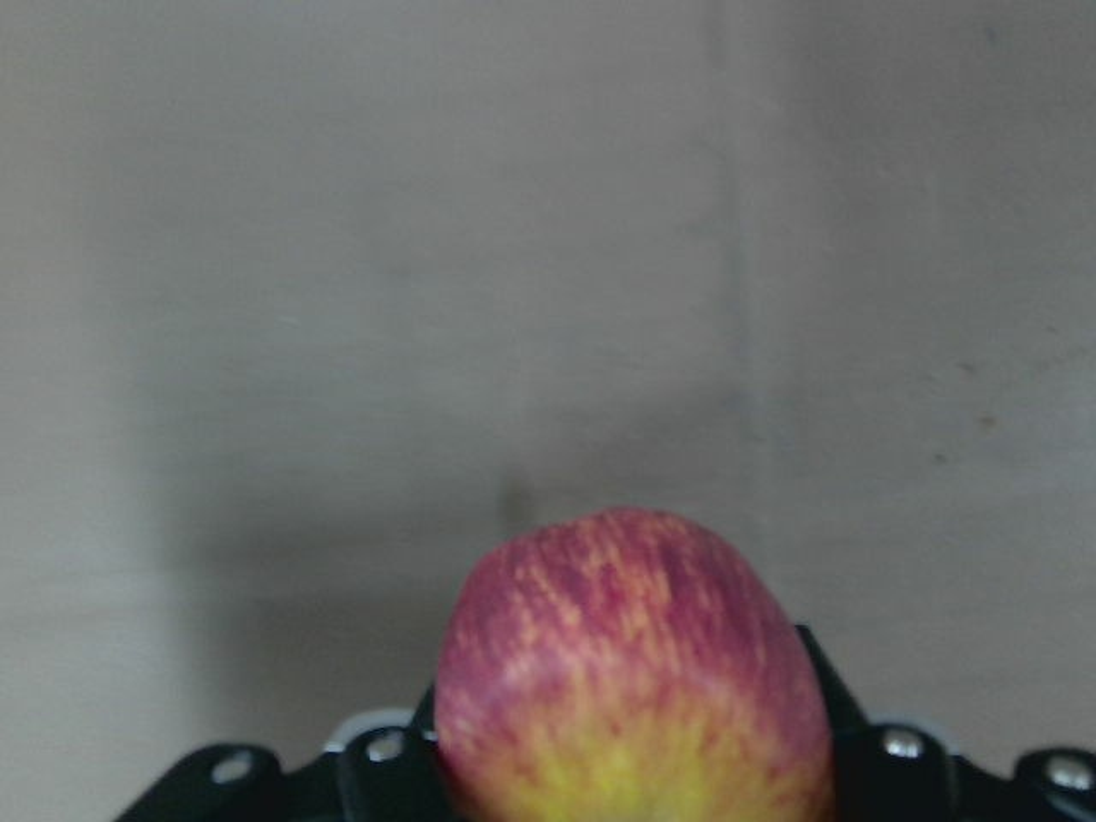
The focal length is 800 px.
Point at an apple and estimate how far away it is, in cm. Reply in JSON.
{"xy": [625, 677], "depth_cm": 10.3}
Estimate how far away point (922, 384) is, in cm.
20.1
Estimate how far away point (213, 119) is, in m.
0.196
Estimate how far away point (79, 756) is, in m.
0.218
